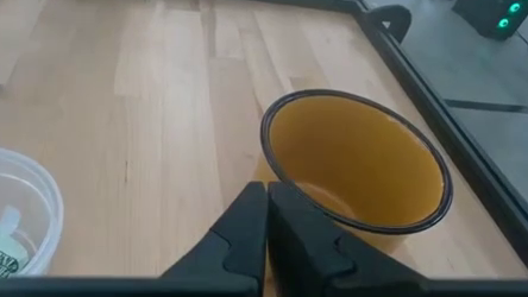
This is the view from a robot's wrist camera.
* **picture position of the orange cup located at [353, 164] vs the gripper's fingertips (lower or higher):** Higher.
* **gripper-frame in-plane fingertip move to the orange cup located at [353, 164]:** Right by 80 millimetres, then down by 53 millimetres.
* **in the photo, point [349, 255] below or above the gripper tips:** Below.
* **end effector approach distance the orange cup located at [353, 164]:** 160 millimetres.
